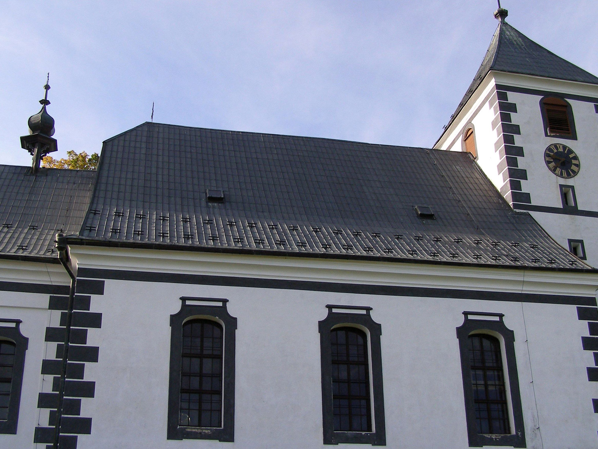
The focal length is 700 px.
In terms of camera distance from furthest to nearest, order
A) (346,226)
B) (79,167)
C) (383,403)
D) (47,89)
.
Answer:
1. (79,167)
2. (47,89)
3. (346,226)
4. (383,403)

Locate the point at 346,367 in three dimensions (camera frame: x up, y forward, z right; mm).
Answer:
(-3055, 15035, 1016)

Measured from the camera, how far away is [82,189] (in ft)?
61.2

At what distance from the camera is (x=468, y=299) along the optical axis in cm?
1604

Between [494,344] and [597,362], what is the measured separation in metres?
2.36

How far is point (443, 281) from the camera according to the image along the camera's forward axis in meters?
16.0

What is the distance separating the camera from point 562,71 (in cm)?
2246

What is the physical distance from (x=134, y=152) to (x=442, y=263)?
8.60 metres

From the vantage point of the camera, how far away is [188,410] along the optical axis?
45.4ft

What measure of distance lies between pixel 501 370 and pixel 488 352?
18.4 inches

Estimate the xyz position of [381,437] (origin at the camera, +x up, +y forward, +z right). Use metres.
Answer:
(-4.33, 14.29, 1.68)

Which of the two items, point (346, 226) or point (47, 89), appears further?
point (47, 89)

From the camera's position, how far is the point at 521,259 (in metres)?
16.8

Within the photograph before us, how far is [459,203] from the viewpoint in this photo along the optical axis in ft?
64.0

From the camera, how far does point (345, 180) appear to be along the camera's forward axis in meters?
19.6

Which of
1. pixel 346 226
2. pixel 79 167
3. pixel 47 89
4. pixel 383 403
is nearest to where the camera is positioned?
pixel 383 403

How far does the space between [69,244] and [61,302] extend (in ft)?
5.70

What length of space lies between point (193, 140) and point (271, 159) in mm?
2302

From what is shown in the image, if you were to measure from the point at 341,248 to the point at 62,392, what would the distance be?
6590 millimetres

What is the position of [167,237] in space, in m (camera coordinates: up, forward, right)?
(-0.28, 15.01, -2.81)

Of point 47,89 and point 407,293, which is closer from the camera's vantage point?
point 407,293

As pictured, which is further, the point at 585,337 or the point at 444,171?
the point at 444,171

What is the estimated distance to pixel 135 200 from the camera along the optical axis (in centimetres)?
1665
